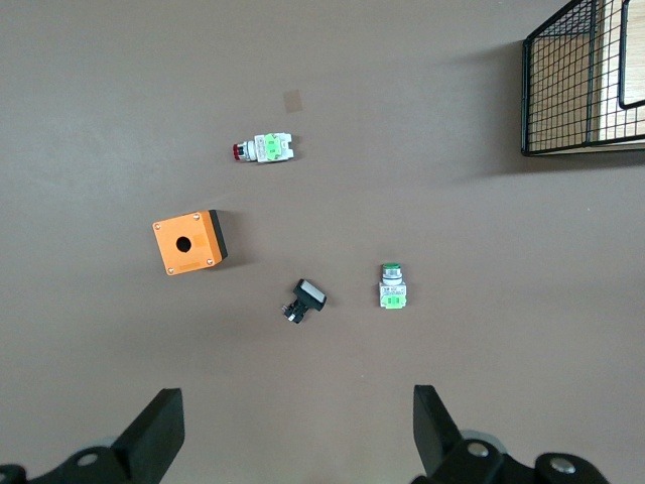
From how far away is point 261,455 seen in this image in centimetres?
65.5

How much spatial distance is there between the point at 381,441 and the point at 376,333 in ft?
0.618

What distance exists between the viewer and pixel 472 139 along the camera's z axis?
55.3 centimetres

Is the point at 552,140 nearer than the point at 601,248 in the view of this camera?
Yes

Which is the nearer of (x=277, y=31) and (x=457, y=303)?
(x=277, y=31)

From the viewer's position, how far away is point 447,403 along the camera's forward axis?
2.043 ft

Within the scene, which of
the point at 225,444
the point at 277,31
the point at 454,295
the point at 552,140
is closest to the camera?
the point at 552,140

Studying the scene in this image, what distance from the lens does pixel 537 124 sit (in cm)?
52.5

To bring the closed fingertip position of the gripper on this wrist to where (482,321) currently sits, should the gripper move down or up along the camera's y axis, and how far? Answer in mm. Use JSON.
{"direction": "down", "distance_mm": 52}

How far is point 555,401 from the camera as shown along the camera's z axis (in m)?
0.613

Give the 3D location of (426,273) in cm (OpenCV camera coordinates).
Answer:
(15.2, 4.1, 58.9)

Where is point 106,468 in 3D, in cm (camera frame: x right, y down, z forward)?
(-5.6, 5.7, 9.9)

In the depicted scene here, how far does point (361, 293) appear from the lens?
59.9cm

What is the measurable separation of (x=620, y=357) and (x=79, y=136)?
88.8cm

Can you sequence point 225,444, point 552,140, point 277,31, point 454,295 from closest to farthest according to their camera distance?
point 552,140 → point 277,31 → point 454,295 → point 225,444

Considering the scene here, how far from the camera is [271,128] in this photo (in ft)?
1.853

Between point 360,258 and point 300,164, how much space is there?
0.165 m

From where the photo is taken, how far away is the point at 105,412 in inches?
25.79

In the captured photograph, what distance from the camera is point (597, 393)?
60.7cm

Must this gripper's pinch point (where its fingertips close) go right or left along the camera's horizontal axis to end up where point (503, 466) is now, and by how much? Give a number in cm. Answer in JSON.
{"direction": "right", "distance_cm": 5.6}

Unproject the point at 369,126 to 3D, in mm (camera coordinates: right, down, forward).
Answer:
(62, -171, 557)

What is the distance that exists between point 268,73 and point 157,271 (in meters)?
0.343

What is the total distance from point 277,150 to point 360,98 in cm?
13.9

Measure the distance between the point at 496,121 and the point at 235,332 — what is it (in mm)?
500

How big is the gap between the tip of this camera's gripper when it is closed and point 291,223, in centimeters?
43.5

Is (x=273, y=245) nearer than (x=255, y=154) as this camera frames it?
No

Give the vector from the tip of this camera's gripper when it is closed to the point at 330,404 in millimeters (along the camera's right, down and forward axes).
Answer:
(18, 195, 469)
